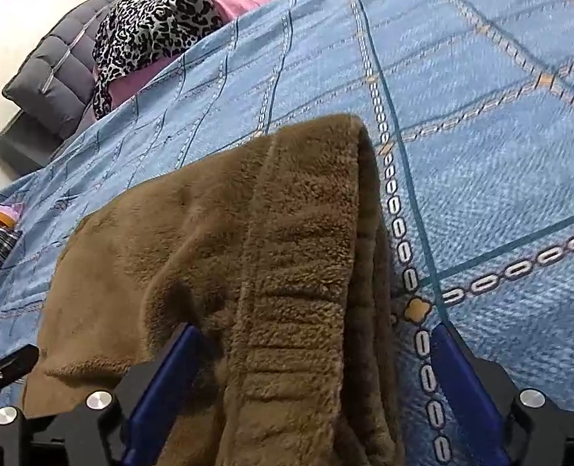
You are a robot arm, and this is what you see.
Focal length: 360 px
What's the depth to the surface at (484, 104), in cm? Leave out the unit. 21.0
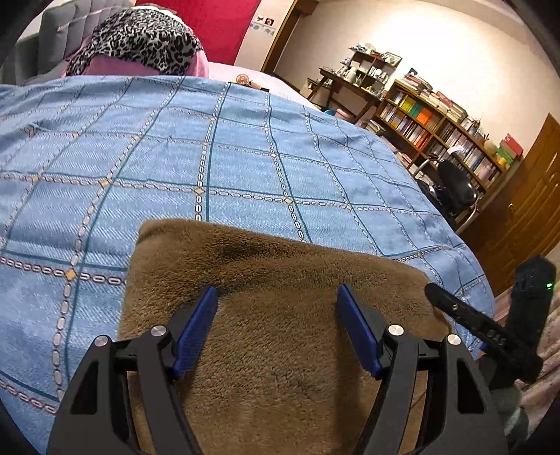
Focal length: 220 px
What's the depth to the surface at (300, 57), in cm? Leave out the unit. 371.0
